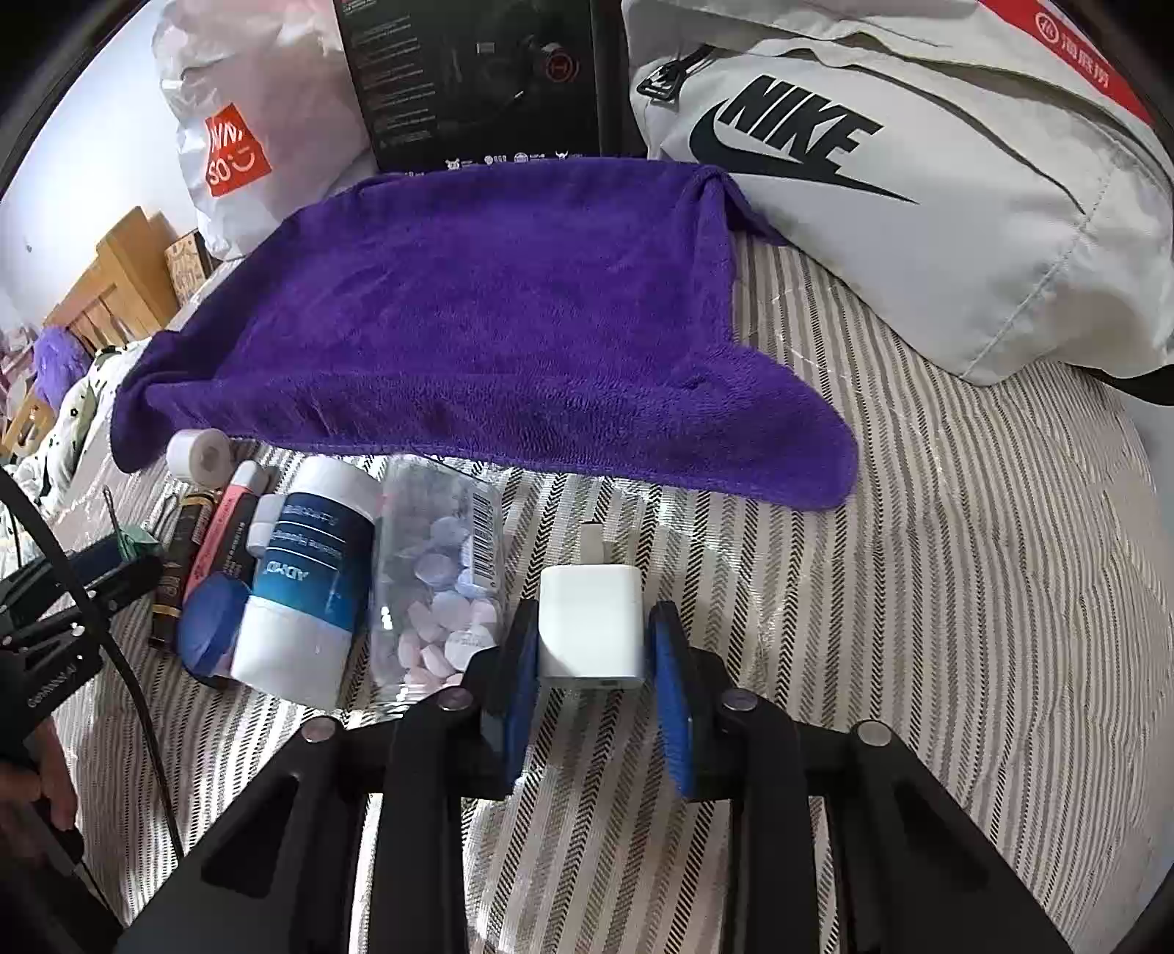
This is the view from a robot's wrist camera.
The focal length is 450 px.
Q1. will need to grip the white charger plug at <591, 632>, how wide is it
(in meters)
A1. 0.025 m.

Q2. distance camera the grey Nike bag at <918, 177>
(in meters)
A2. 0.117 m.

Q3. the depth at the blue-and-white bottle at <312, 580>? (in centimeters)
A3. 10.8 cm.

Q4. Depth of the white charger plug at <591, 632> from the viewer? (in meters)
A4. 0.102 m.

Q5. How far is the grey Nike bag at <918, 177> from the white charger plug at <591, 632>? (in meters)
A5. 0.217 m.

